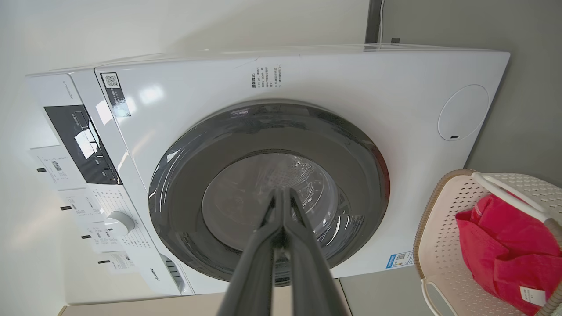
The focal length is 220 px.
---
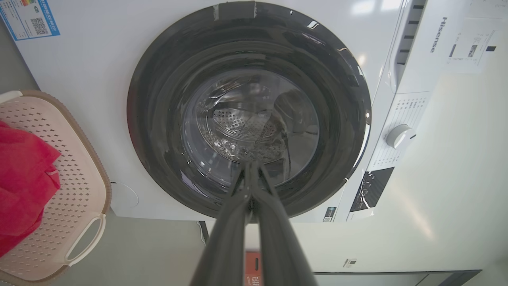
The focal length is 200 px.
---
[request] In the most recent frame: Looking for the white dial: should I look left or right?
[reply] right
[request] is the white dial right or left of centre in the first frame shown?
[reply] left
